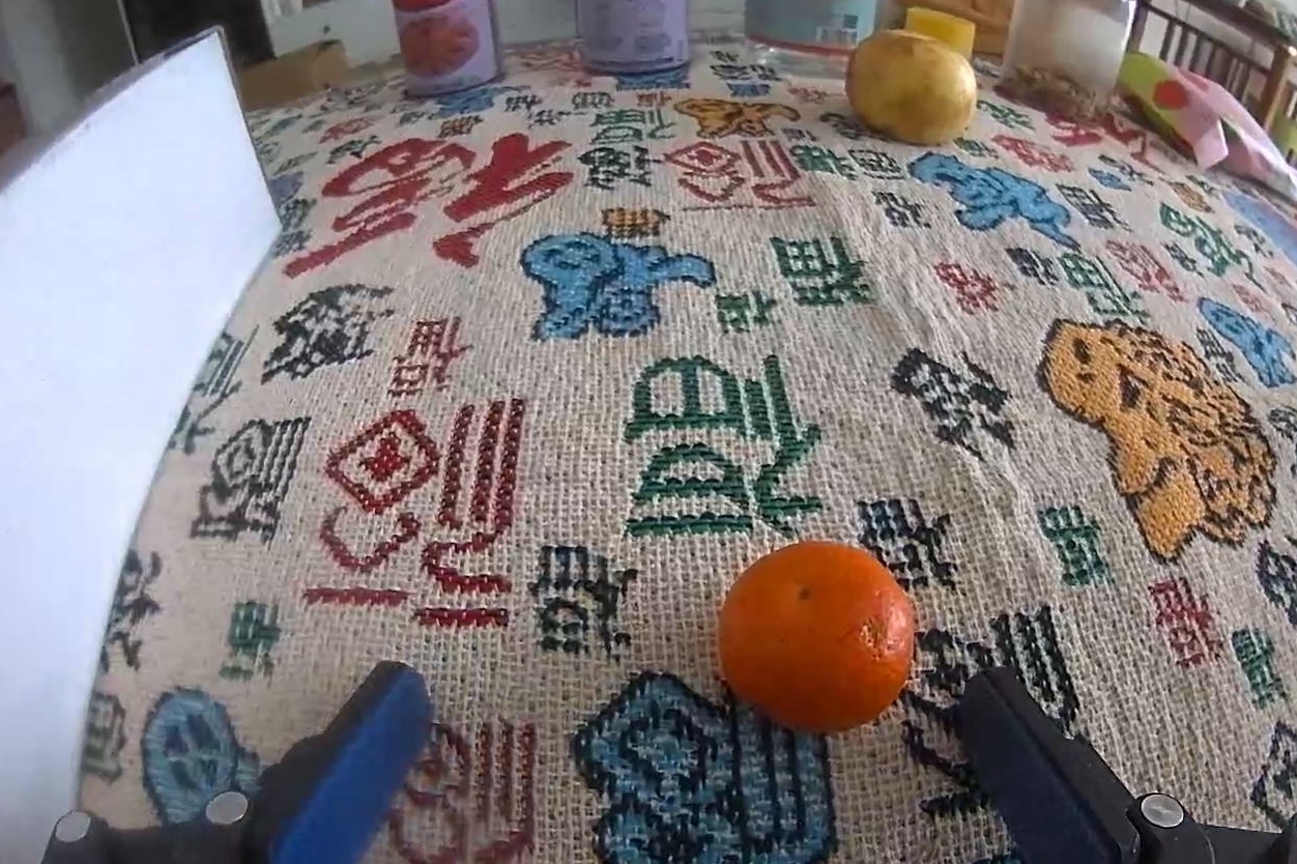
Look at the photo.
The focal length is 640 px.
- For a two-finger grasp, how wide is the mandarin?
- 1.3 inches
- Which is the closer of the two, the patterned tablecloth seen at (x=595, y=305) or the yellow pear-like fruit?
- the patterned tablecloth
